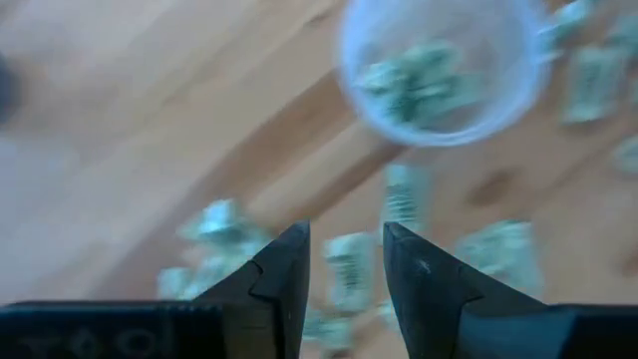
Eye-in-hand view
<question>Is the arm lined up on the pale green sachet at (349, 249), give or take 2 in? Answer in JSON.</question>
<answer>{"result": false}</answer>
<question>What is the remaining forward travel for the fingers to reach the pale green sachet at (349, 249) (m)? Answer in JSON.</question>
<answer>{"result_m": 0.121}</answer>
